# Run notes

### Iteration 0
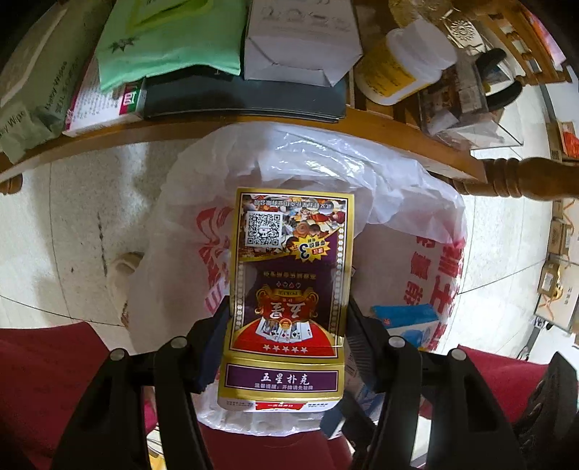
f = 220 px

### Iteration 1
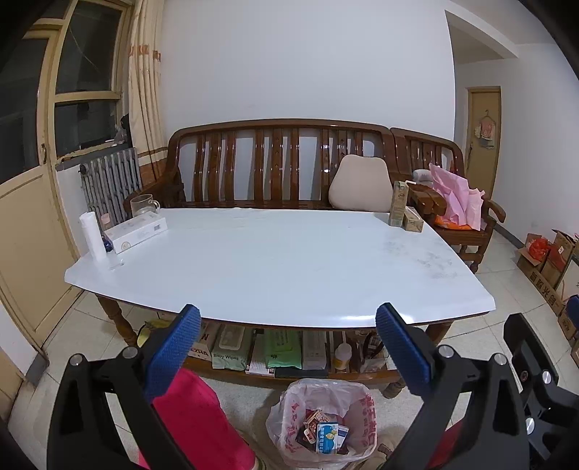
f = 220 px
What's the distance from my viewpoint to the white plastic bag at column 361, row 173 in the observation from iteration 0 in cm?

10.8 cm

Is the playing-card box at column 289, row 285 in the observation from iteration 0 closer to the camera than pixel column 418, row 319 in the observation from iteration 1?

yes

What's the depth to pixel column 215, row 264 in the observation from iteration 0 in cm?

17.1 cm

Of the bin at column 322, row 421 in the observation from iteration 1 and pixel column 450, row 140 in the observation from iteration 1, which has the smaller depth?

the bin at column 322, row 421 in the observation from iteration 1

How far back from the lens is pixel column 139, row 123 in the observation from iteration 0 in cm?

12.4 cm

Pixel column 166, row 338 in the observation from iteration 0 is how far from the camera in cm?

11.6 cm

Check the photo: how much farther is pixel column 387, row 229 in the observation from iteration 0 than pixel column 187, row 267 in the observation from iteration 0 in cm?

9.8 cm

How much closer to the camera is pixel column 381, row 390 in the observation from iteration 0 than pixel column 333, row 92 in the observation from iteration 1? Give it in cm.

125.7 cm

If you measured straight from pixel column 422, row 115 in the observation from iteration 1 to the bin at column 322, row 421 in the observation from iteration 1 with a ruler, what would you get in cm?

200.9 cm

